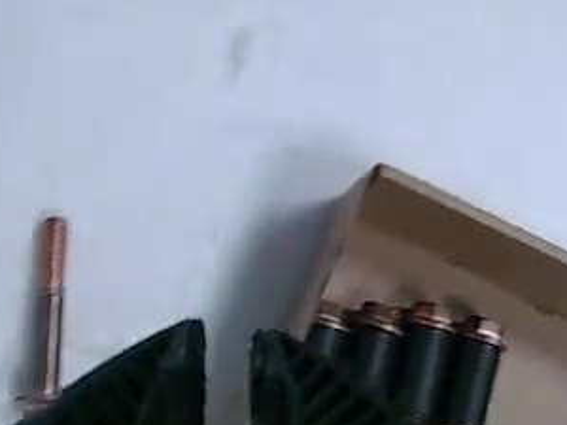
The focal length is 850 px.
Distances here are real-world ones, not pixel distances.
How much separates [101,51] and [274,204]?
0.291 ft

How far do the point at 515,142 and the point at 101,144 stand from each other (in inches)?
6.62

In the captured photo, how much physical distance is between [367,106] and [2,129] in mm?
141

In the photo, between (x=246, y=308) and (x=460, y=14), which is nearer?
(x=246, y=308)

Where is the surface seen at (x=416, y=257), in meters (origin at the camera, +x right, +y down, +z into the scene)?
(0.052, 0.018, 0.332)

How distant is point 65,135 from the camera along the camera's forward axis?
31.5cm

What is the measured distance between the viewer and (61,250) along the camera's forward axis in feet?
0.995

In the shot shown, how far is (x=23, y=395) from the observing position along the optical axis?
11.56 inches

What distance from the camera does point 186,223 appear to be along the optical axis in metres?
0.318

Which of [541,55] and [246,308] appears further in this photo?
[541,55]

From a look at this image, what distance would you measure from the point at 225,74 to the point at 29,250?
101 millimetres

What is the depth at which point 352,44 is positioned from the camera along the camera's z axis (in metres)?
0.348

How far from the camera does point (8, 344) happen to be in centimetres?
29.6

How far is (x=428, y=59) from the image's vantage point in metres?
0.354

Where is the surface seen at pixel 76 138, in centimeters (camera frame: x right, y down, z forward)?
(-7.7, -2.7, 31.6)

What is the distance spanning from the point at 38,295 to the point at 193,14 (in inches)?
4.92

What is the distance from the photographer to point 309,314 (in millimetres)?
287

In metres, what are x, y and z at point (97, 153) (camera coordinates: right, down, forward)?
(-0.069, -0.022, 0.316)

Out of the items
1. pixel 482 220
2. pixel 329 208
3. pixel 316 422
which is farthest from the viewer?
pixel 329 208

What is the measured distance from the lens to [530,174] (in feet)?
1.156

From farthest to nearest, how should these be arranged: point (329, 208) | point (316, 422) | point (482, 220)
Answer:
point (329, 208), point (482, 220), point (316, 422)

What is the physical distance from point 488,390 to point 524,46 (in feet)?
0.490

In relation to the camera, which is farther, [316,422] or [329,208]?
[329,208]
